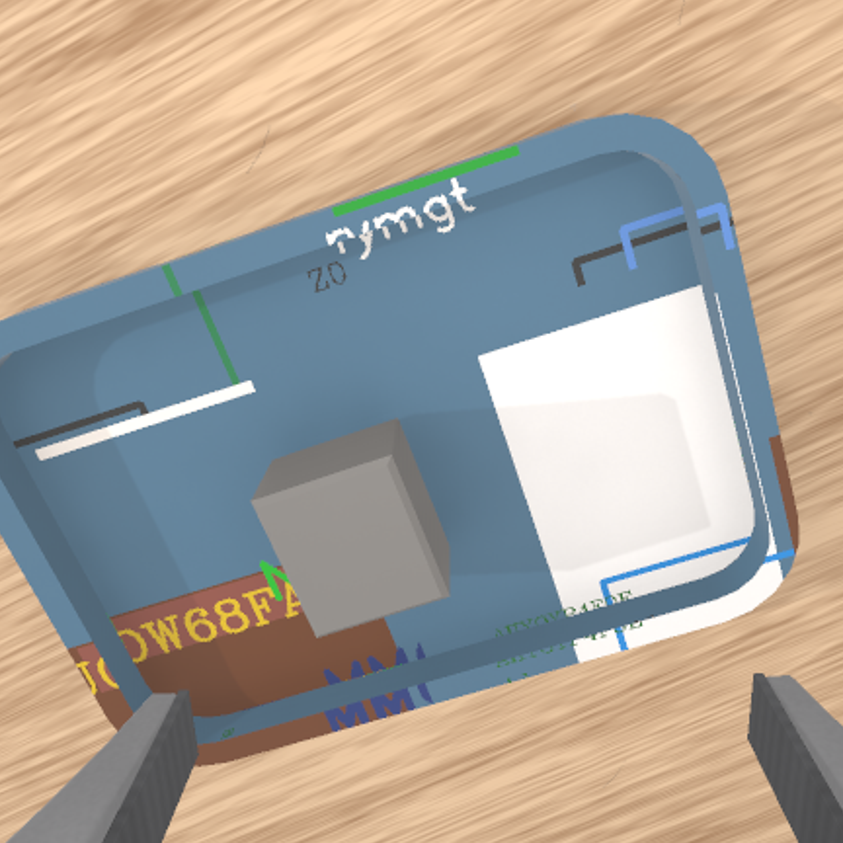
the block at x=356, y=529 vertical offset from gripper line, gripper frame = 0.7cm up
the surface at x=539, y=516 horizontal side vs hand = right
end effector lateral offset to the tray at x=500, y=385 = 0.7cm right
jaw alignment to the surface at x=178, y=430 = 5.8cm left and 1.9cm up
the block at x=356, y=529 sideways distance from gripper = 2.0cm left
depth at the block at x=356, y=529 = 13.7cm
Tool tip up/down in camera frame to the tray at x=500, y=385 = up
